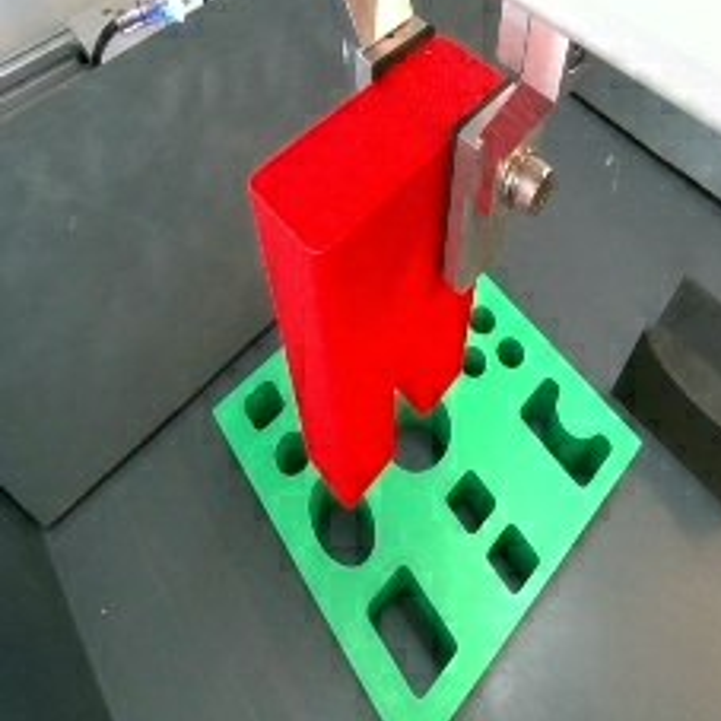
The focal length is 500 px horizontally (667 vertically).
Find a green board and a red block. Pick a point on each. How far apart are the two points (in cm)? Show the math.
Green board: at (519, 458), depth ≈ 35.7 cm
Red block: at (350, 217), depth ≈ 10.9 cm
Gap in the image plane ≈ 13.4 cm
Depth gap = 35.7 − 10.9 = 24.8 cm
Distance = √(gap in the image plane² + depth gap²) = √(13.4² + 24.8²) = 28.2 cm
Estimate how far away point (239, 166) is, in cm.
43.3
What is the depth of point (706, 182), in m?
0.530
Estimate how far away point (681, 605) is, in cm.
35.8
